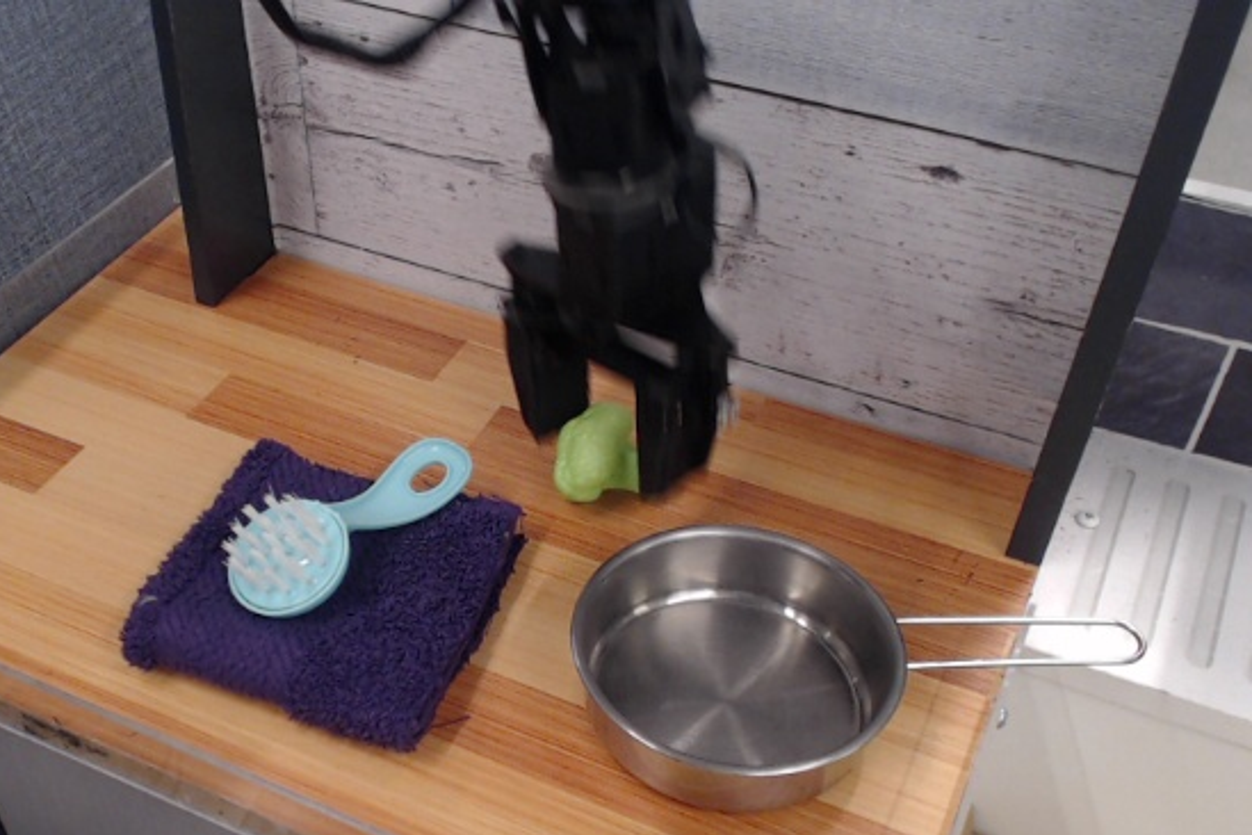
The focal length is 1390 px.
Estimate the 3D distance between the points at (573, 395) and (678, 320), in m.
0.08
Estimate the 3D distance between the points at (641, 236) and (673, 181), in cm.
1.9
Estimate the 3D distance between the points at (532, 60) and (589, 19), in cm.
3.1
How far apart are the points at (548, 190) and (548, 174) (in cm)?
0.5
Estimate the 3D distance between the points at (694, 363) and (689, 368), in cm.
0.3
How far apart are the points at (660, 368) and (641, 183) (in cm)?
6.4
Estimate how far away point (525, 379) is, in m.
0.49
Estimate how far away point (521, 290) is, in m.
0.48
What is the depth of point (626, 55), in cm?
39.7
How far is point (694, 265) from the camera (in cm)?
45.1
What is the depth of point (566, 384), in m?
0.50
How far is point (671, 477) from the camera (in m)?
0.46
